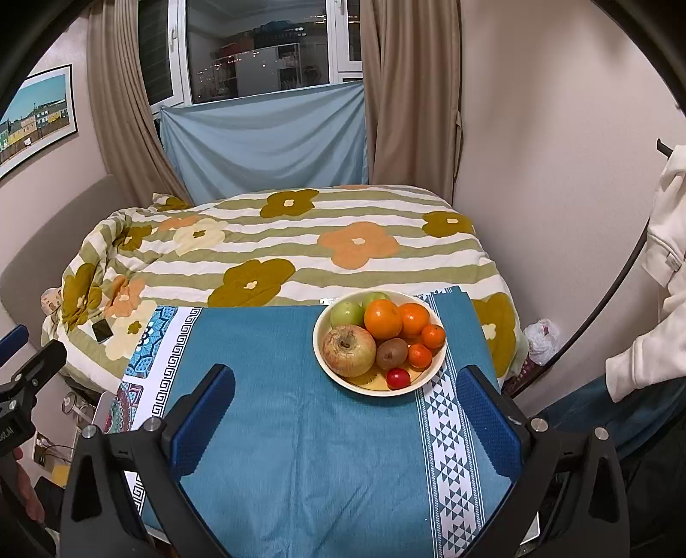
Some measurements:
width across the big orange located at (382,314) = 0.052 m
estimated depth of the cherry tomato located at (398,378) = 0.332 m
the large blotchy apple located at (348,347) est. width = 0.070 m
